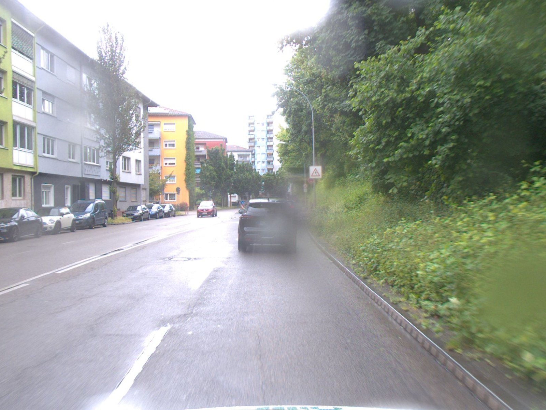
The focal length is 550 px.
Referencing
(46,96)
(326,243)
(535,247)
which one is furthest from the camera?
(46,96)

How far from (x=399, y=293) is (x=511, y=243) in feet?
8.66

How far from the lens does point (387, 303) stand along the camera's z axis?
816 centimetres

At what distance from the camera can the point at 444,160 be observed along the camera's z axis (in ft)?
34.1

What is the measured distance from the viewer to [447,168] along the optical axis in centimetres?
1134

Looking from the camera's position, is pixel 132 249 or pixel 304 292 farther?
pixel 132 249

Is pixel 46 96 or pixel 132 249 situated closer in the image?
pixel 132 249

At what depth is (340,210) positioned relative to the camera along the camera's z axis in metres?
24.0

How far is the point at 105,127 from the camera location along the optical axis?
42.1m

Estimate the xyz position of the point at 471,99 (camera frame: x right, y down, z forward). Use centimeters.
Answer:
(330, -167, 916)

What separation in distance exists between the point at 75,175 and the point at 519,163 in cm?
3884

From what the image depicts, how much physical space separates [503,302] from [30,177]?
3633 cm

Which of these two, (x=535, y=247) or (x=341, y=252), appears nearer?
(x=535, y=247)

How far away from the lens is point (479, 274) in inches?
231

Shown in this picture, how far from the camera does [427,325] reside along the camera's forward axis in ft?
19.0

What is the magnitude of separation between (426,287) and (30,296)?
611 cm

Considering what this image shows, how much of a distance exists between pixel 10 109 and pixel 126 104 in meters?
11.2

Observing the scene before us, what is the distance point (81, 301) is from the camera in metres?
8.28

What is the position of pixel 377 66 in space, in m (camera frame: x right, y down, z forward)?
(2.12, -2.67, 11.15)

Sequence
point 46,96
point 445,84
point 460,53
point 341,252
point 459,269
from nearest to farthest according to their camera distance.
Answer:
1. point 459,269
2. point 460,53
3. point 445,84
4. point 341,252
5. point 46,96

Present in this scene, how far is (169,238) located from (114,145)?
2278cm

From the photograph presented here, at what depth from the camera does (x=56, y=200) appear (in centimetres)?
4080

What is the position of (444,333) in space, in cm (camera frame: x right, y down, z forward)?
(188, 134, 606)
